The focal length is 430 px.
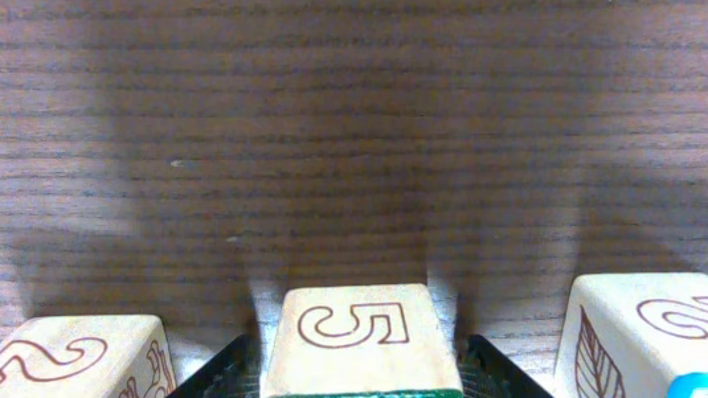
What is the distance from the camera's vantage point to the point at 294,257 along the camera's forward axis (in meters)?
0.087

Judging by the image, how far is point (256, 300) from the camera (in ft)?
0.294

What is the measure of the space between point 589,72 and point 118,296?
0.101 metres

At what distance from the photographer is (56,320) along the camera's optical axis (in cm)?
8.8

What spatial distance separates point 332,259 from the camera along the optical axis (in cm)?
8.7

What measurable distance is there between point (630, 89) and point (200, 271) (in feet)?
0.292

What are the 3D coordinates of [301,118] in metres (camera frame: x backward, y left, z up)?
(-0.078, 0.010, 0.014)

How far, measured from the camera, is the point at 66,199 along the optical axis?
0.267 feet

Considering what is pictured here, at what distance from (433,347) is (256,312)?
3.9cm

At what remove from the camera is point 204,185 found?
3.21 inches

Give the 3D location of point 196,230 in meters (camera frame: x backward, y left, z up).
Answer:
(-0.084, 0.031, -0.006)

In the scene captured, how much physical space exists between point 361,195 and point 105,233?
0.051m

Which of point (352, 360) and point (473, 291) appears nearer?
point (352, 360)

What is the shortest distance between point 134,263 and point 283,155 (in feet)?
0.126

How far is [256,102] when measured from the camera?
77mm

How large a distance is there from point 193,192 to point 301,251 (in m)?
0.024

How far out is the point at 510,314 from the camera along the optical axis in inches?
3.63

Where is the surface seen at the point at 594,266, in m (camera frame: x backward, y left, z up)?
(-0.089, -0.050, -0.014)

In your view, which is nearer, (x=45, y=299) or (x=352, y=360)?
(x=352, y=360)

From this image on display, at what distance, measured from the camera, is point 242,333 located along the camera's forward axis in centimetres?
9.2
